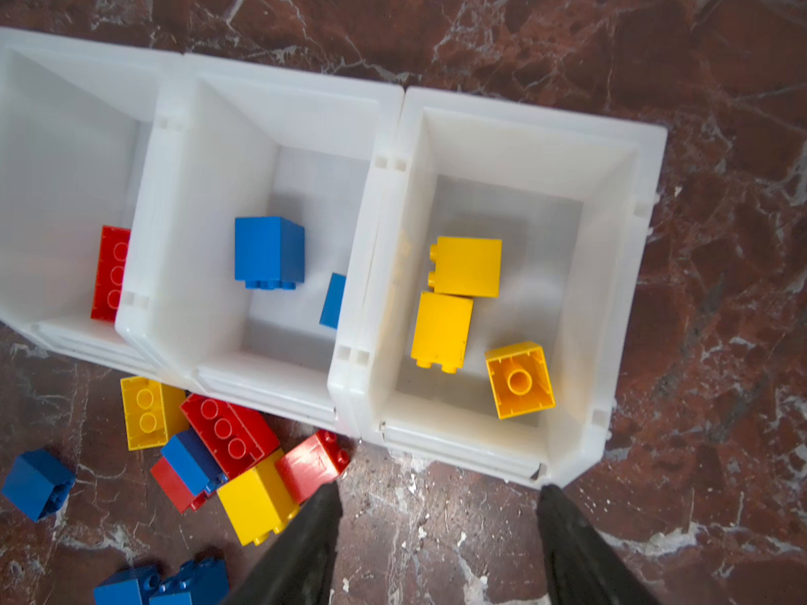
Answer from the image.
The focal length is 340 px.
- the white plastic end bin at pixel x=545, y=179 measured width: 0.119 m.
- Euclidean distance the yellow brick at pixel x=156, y=419 to the blue lego at pixel x=270, y=238: 0.151 m.
- camera-to-yellow brick at pixel x=156, y=419 distance: 0.243 m.
- straight-line distance the white plastic end bin at pixel x=545, y=179 to the red lego at pixel x=317, y=461: 0.227 m.
